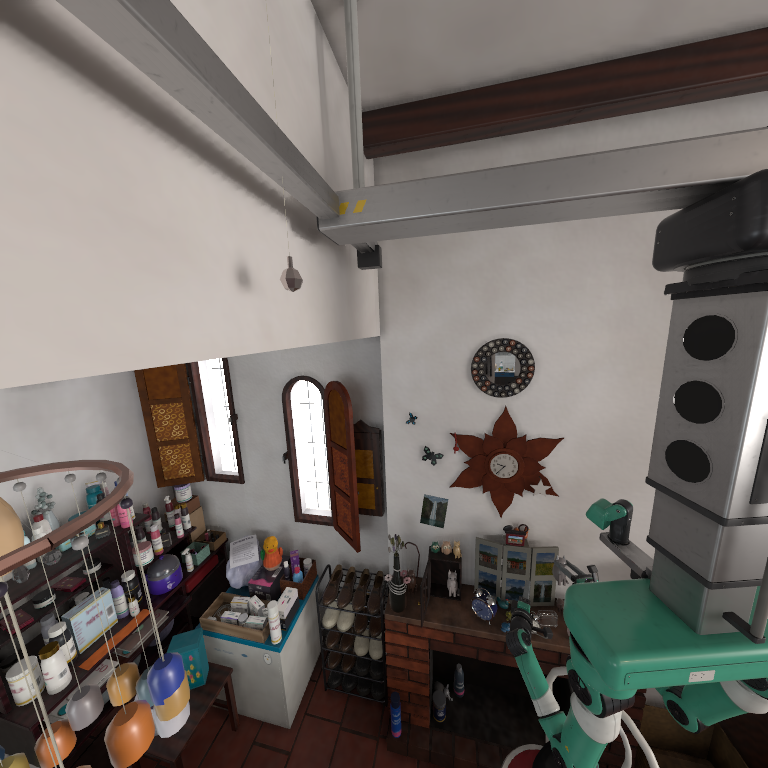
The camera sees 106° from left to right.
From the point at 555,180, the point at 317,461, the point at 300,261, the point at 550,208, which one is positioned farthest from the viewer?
the point at 317,461

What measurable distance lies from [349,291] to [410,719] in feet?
7.345

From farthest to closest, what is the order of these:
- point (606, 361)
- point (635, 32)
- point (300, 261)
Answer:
point (606, 361) → point (635, 32) → point (300, 261)

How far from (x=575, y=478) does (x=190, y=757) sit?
2474mm

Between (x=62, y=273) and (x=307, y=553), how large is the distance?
2.178 metres

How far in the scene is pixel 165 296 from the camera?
0.355 meters

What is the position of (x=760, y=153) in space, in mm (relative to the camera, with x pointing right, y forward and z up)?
(567, 436, 347)

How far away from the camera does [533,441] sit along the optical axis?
1.379 meters

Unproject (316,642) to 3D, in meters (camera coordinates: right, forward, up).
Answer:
(-0.455, 1.953, -1.744)

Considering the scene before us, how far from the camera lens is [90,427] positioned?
65.81 inches

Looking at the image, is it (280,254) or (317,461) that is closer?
(280,254)

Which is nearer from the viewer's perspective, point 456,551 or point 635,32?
point 635,32

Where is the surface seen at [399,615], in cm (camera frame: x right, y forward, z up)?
(7.8, 145.2, -116.1)

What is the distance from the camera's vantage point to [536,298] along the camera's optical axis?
4.168 feet

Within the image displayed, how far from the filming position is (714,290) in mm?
510

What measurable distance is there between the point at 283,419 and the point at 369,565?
1119 mm

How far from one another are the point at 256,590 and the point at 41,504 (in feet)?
3.821

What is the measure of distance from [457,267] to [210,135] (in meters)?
1.083

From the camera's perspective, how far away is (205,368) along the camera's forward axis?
2026mm

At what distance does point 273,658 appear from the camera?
1549 mm

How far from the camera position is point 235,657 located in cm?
161.4

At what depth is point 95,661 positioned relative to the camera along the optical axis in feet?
4.353

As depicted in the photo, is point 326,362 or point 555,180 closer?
point 555,180
